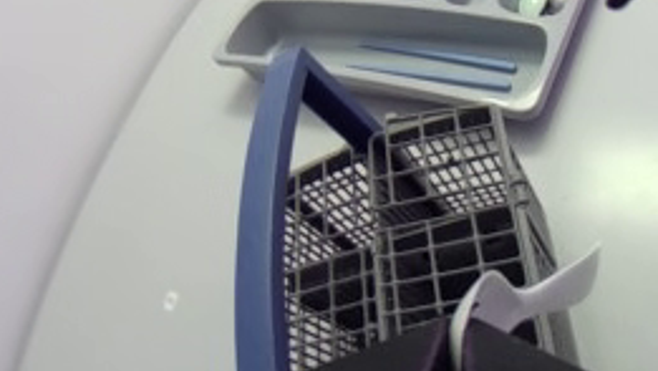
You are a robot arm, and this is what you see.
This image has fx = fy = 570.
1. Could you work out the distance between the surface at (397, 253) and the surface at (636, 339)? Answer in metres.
0.165
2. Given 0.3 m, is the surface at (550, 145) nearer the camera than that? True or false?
False
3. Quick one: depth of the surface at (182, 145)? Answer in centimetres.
65.3
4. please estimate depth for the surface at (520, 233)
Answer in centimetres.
24.9
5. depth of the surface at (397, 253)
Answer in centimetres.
27.1
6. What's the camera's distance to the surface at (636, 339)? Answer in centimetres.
30.0
